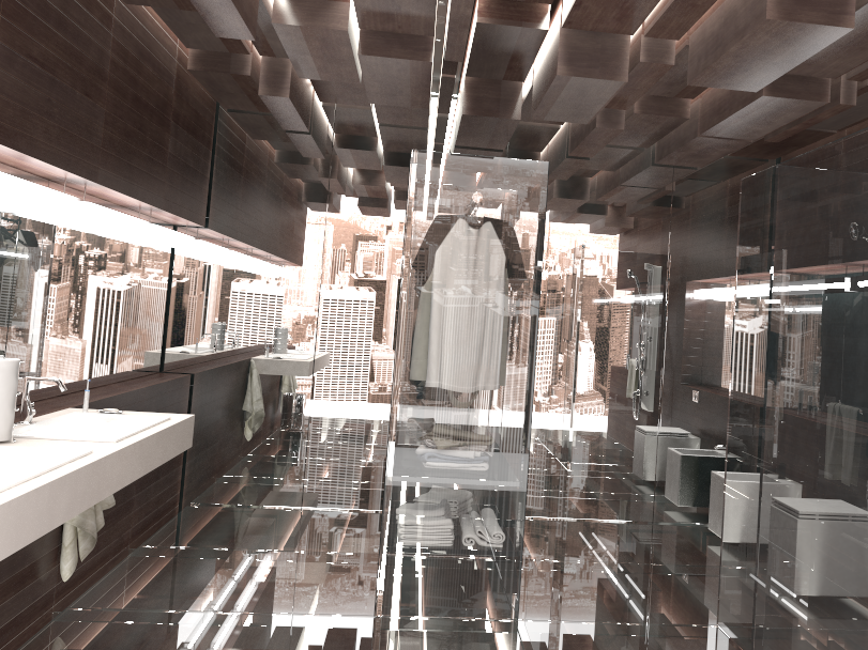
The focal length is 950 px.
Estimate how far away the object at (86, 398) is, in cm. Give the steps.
Edges: (88, 379), (84, 413)
True size ≈ 13.3 cm
Size in the image = √((88 - 84)² + (413 - 379)²) = 34 px
Distance from the camera = focal length × true size / size in the image = 950 × 13.3 / 34 = 371.6 cm
